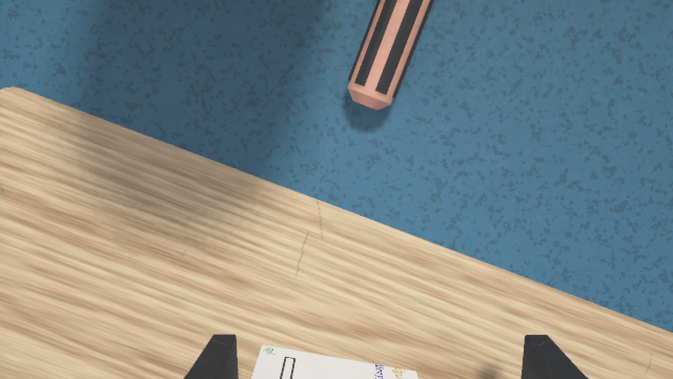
**Question:** In gripper terms, how much left/right and up/down until the tool tip points at the surface at (69,15) in inches?
**Answer:** Slide 3.7 inches left and 3.8 inches up.

**Question:** In gripper terms, how much left/right and up/down until the tool tip points at the surface at (532,252) in inches?
**Answer:** Slide 2.0 inches right and 0.8 inches up.

**Question:** In gripper terms, how much left/right and up/down until the tool tip points at the surface at (565,34) in inches?
**Answer:** Slide 2.2 inches right and 3.5 inches up.

**Question:** what's the forward distance to the surface at (69,15) from the fingertips along the approach axis
I need it in inches.
**Answer:** About 1.5 inches, forward only.

